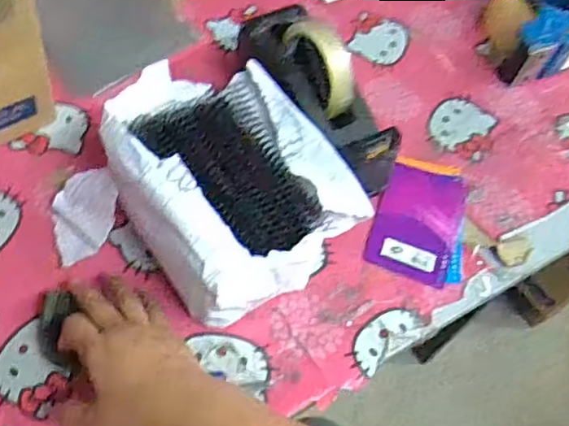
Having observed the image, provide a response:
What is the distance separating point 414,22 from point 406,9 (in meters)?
0.02

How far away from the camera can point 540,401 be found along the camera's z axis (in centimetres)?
133.8

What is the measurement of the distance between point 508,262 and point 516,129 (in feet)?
0.58

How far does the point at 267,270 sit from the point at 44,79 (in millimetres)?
293

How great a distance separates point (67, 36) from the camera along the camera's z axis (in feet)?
2.18

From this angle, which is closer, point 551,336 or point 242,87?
point 242,87

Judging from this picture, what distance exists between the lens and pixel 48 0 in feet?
2.06

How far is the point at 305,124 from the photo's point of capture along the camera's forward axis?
0.58 meters

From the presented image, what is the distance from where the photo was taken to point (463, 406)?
1293 mm

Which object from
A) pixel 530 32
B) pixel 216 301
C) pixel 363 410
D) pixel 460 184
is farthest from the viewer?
pixel 363 410

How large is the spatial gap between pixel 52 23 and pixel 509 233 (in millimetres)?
519

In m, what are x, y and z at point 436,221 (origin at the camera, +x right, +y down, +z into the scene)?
(0.150, 0.009, 0.645)

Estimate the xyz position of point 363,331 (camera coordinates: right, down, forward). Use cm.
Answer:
(7.0, 10.7, 57.5)

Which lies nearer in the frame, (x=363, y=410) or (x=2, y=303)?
(x=2, y=303)

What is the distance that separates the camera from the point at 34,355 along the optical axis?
511 millimetres

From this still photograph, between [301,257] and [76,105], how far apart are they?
31.5 centimetres

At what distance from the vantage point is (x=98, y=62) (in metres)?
0.71

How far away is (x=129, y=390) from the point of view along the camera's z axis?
1.409ft

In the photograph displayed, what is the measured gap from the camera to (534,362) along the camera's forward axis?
133.3 centimetres

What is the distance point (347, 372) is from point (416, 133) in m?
0.29

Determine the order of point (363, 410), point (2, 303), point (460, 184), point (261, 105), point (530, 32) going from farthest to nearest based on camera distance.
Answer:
point (363, 410), point (530, 32), point (460, 184), point (261, 105), point (2, 303)

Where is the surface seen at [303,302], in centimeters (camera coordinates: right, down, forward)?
(1.7, 8.2, 58.0)
